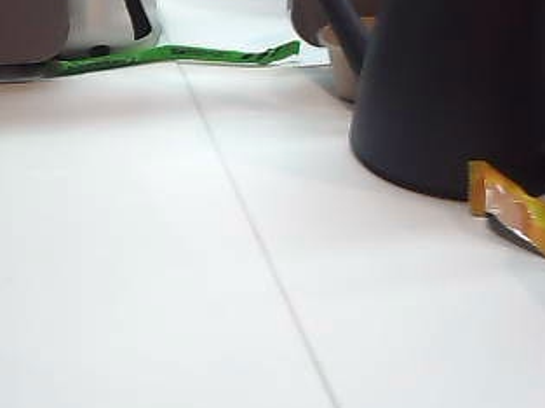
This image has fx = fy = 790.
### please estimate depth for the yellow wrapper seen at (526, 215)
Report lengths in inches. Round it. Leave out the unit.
19

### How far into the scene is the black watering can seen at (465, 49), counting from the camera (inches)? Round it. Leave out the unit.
20

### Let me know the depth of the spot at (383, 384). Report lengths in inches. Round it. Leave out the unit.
15

